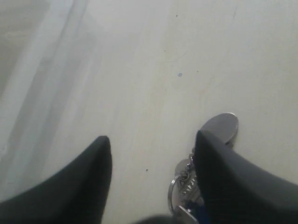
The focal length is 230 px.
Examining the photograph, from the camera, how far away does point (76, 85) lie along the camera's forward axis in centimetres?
31.7

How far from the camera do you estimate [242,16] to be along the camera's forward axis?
232 millimetres

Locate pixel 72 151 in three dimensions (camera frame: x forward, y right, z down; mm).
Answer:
(275, -90, 59)

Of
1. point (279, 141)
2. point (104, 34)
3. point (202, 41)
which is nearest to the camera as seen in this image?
point (279, 141)

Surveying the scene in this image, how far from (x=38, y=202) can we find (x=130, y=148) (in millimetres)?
172

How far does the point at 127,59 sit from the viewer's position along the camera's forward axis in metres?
0.29

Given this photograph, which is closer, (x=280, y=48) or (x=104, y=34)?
(x=280, y=48)

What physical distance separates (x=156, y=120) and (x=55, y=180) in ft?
0.52

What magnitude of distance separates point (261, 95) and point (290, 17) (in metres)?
0.08

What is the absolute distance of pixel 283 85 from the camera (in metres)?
0.19

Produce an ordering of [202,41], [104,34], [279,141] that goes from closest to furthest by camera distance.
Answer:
1. [279,141]
2. [202,41]
3. [104,34]

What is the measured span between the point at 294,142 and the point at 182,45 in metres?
0.14

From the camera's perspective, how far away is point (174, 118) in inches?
8.87

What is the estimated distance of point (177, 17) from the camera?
275 mm

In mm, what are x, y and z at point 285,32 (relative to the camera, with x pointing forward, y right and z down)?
(203, 121, -60)

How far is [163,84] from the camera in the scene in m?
0.25

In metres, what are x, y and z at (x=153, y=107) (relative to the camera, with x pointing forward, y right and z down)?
(0.243, 0.005, 0.007)

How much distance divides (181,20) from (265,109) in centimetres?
14.2

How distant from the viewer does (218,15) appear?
24.6cm

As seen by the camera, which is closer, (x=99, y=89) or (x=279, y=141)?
(x=279, y=141)

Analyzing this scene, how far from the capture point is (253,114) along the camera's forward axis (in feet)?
0.63

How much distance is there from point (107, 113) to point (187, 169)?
0.401ft

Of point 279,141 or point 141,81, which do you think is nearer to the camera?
point 279,141
